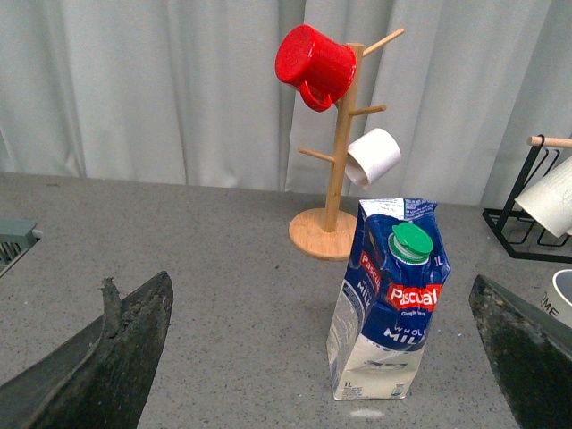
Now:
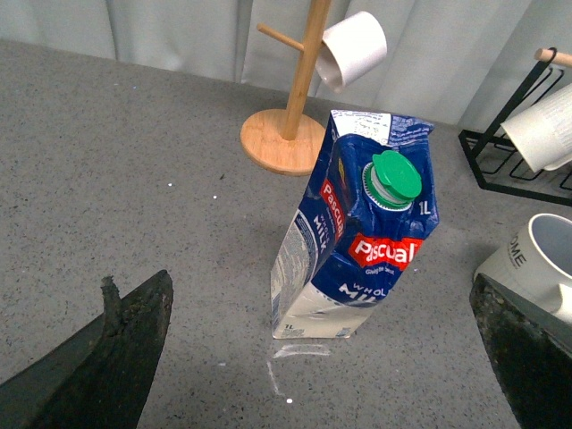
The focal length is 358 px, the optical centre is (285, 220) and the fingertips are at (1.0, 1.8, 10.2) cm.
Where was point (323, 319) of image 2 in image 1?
[377, 372]
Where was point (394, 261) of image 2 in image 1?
[423, 304]
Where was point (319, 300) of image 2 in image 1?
[370, 349]
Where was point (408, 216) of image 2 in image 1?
[428, 268]
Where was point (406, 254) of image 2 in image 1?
[431, 297]
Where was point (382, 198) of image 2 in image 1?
[404, 256]
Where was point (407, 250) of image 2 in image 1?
[431, 294]
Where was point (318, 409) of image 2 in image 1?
out of view
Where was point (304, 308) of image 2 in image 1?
[358, 360]
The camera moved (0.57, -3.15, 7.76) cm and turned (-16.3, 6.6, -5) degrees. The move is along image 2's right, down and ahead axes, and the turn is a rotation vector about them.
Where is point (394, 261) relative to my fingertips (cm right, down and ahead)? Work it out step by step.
Match in image 1: (423, 304)
Lens distortion: small
Corrected for the turn = (423, 304) rotated by (16.3, -6.6, 5) degrees = (371, 209)
Disparity in y = 209 - 261 = -52 px
Pixels from centre = 209 - 220 = -11 px
Depth = (focal length * move down - pixels from centre * move ahead) / disparity = (358 * (-3.15) - (-11) * 7.76) / (-52) = (-1127.7 - (-85.36)) / (-52) = -1042.34 / (-52) = 20.0 cm
Right of the camera = (x - centre x) * depth / focal length = (394 - 285) * 20.0 / 358 = 6.1 cm
Down from the camera = (y - centre y) * depth / focal length = (261 - 220) * 20.0 / 358 = 2.3 cm
Offset = (right, down, depth) - fingertips = (6.1, 2.3, 20.0) - (1.0, 1.8, 10.2) = (5.1, 0.5, 9.8) cm
Is that point where the fingertips would close? no
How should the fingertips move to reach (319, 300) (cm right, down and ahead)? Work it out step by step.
Match in image 1: (370, 349)
Lens distortion: small
Corrected for the turn = (370, 349) rotated by (16.3, -6.6, 5) degrees = (317, 245)
Disparity in y = 245 - 300 = -55 px
Pixels from centre = 245 - 220 = 25 px
Depth = (focal length * move down - pixels from centre * move ahead) / disparity = (358 * (-3.15) - 25 * 7.76) / (-55) = (-1127.7 - 194) / (-55) = -1321.7 / (-55) = 24.0 cm
Right of the camera = (x - centre x) * depth / focal length = (319 - 285) * 24.0 / 358 = 2.3 cm
Down from the camera = (y - centre y) * depth / focal length = (300 - 220) * 24.0 / 358 = 5.4 cm
Offset = (right, down, depth) - fingertips = (2.3, 5.4, 24.0) - (1.0, 1.8, 10.2) = (1.3, 3.6, 13.8) cm
Is that point where the fingertips would close? no
